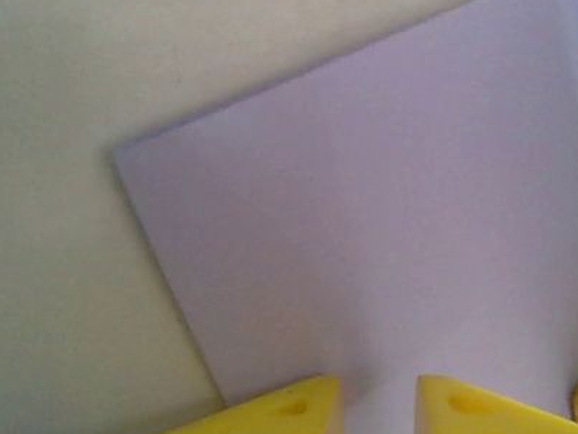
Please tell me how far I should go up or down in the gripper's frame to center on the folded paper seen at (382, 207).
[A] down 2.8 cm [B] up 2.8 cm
B
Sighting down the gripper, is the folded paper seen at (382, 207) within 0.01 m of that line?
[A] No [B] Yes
A
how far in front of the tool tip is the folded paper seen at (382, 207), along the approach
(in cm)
1.6 cm
